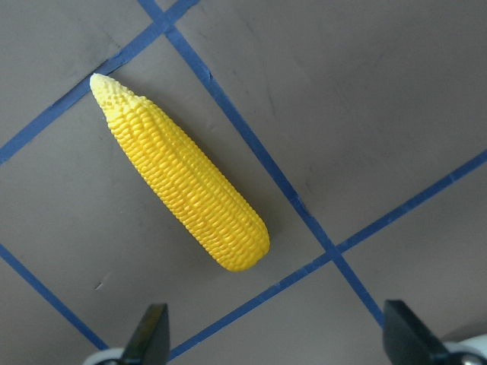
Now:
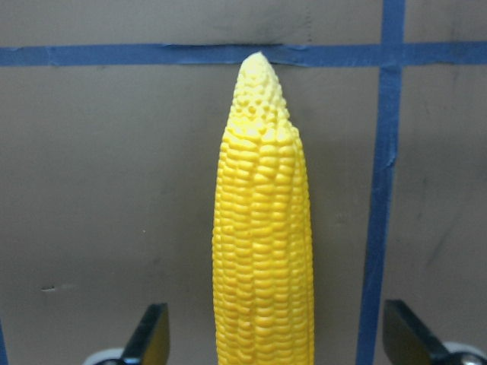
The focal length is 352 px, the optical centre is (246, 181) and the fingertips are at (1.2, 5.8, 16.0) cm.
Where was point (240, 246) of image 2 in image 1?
[154, 172]
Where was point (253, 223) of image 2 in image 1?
[151, 156]
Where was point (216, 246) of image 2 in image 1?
[148, 183]
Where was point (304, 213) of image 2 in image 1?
[177, 134]
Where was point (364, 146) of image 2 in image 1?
[190, 78]
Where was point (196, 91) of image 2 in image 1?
[86, 116]
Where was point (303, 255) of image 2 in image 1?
[191, 154]
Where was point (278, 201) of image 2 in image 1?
[154, 137]
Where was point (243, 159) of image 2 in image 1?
[122, 129]
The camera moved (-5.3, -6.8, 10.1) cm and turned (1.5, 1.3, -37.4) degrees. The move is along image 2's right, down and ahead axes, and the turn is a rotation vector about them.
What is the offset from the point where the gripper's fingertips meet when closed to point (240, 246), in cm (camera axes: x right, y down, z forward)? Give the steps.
In image 1: (154, 172)
Lens distortion: small
Without the rotation = (154, 172) rotated by (-1.5, -1.3, 37.4) degrees = (168, 124)
Parallax in y = 124 − 246 = -122 px
Pixels from centre = 124 − 181 = -57 px
Depth = (focal length × move down − pixels from centre × move ahead) / parallax = (352 × (-6.8) − (-57) × 10.1) / (-122) = (-2393.6 − (-575.7)) / (-122) = -1817.9 / (-122) = 14.9 cm
Right of the camera = (x − centre x) × depth / focal length = (240 − 246) × 14.9 / 352 = -0.3 cm
Down from the camera = (y − centre y) × depth / focal length = (246 − 181) × 14.9 / 352 = 2.8 cm
Offset = (right, down, depth) − fingertips = (-0.3, 2.8, 14.9) − (1.2, 5.8, 16.0) = (-1.5, -3.0, -1.1) cm
Between the fingers? no
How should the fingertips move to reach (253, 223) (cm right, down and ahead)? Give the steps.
In image 1: (151, 156)
Lens distortion: small
Without the rotation = (151, 156) rotated by (-1.5, -1.3, 37.4) degrees = (175, 109)
Parallax in y = 109 − 223 = -114 px
Pixels from centre = 109 − 181 = -72 px
Depth = (focal length × move down − pixels from centre × move ahead) / parallax = (352 × (-6.8) − (-72) × 10.1) / (-114) = (-2393.6 − (-727.2)) / (-114) = -1666.4 / (-114) = 14.6 cm
Right of the camera = (x − centre x) × depth / focal length = (253 − 246) × 14.6 / 352 = 0.3 cm
Down from the camera = (y − centre y) × depth / focal length = (223 − 181) × 14.6 / 352 = 1.7 cm
Offset = (right, down, depth) − fingertips = (0.3, 1.7, 14.6) − (1.2, 5.8, 16.0) = (-0.9, -4.1, -1.4) cm
Between the fingers? no
